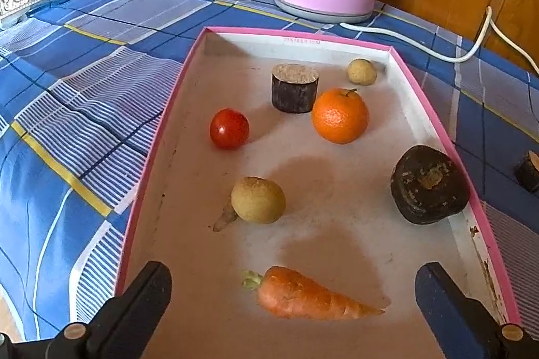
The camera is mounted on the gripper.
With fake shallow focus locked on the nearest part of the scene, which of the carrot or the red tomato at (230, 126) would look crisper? the carrot
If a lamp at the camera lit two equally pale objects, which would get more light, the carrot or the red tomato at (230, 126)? the carrot
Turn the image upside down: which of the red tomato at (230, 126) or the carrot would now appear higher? the carrot
